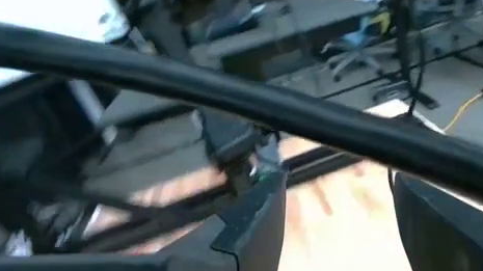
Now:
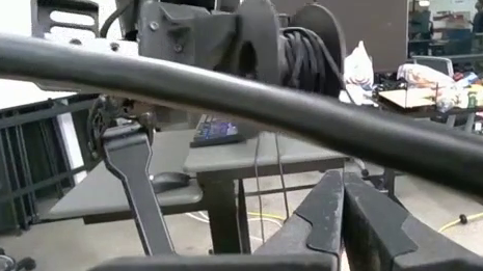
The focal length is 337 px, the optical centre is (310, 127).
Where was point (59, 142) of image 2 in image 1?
[78, 101]
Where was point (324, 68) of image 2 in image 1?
moved
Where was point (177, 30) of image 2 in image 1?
moved
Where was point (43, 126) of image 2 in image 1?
[59, 89]
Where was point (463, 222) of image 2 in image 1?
out of view
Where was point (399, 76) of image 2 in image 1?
out of view
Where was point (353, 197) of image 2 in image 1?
on the gripper
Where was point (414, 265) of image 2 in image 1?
on the gripper
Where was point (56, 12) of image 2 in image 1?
moved
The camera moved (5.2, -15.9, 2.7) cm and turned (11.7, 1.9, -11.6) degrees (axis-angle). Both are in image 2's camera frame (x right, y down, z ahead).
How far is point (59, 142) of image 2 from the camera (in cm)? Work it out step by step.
Match in image 1: (78, 101)
Lens distortion: small
Corrected for the turn = (78, 101) rotated by (-11.7, -1.9, 11.6) degrees = (67, 122)
Disparity in y = 122 − 142 = -20 px
Pixels from centre = 122 − 127 = -5 px
Depth = (focal length × move down − pixels from centre × move ahead) ÷ disparity = (337 × (-15.9) − (-5) × 2.7) ÷ (-20) = (-5358.3 − (-13.5)) ÷ (-20) = -5344.8 ÷ (-20) = 267.2 cm
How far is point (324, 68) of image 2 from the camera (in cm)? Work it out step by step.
Match in image 1: it moved, so can't triangulate
Depth by eye ≈ 23.8 cm
